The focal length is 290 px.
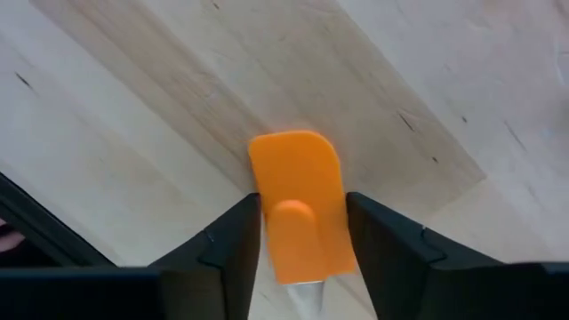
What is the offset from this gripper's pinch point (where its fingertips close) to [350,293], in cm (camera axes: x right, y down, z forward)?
(1.6, 3.5, 0.5)

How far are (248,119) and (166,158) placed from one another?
0.035 meters

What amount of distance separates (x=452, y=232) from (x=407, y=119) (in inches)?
1.65

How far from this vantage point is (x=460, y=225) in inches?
3.64

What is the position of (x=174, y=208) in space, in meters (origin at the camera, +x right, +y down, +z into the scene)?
(-0.041, 0.019, 0.108)

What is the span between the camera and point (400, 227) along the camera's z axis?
0.077m

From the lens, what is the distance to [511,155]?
0.272 ft

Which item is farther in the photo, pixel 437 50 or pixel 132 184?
pixel 132 184

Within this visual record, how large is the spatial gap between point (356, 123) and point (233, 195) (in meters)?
0.048

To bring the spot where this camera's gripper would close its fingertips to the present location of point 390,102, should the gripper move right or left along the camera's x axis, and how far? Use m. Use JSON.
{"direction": "right", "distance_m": 0.020}

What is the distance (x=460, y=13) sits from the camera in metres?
0.075

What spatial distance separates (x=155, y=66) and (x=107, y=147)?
0.036 meters

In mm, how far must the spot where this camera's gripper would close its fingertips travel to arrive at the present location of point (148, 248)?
67

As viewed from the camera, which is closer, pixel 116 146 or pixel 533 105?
pixel 533 105

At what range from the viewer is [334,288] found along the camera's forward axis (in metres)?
0.114

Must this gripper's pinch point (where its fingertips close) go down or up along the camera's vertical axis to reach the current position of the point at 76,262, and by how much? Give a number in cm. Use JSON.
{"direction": "down", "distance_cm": 2.5}

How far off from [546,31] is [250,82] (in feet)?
0.259

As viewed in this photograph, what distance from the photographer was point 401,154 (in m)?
0.088

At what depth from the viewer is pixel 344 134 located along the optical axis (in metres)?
0.088

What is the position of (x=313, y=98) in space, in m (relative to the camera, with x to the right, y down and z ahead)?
(0.009, -0.018, 0.086)

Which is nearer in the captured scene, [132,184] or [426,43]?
[426,43]

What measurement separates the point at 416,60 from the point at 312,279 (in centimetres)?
8.1

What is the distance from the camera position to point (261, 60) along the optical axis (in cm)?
8.4

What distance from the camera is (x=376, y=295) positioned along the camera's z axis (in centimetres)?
8.6

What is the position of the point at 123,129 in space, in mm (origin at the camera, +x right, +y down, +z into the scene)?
(-56, -10, 100)
